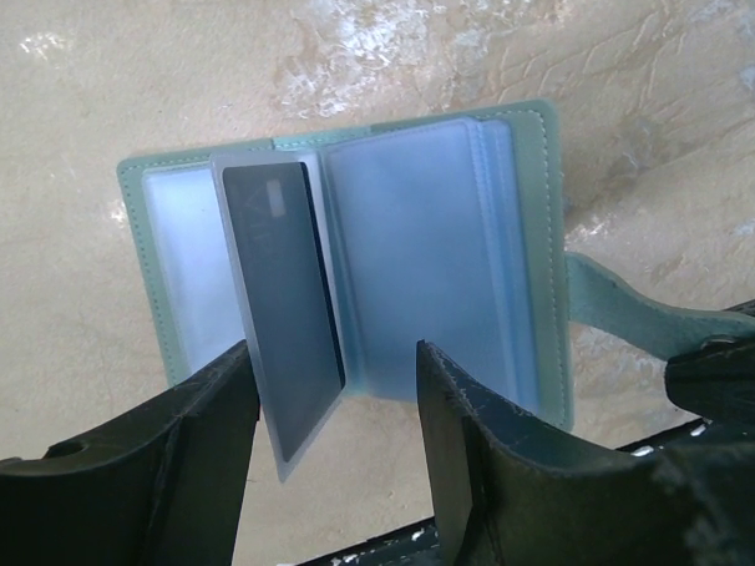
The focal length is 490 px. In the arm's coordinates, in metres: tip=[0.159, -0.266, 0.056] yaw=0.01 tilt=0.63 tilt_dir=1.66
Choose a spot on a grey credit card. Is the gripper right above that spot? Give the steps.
Grey credit card: pixel (288, 316)
Spot straight below the gripper: (343, 328)
Gap right in the picture ≈ -0.015 m
Gap up in the picture ≈ 0.010 m
Picture right, in the arm's axes = (cos(yaw), sin(yaw)) = (cos(0.01), sin(0.01)) = (1.000, 0.010)
Picture up, in the arm's axes = (-sin(yaw), cos(yaw)) = (-0.010, 1.000)
Move = gap right · picture right + gap up · picture up = -0.015 · (1.000, 0.010) + 0.010 · (-0.010, 1.000) = (-0.015, 0.010) m
Goal = tip + move = (0.159, -0.266) + (-0.015, 0.010) = (0.144, -0.256) m
Distance to move = √((-0.015)² + 0.010²) = 0.018 m
Lined up (within 0.02 m)? 0.018 < 0.02, so yes
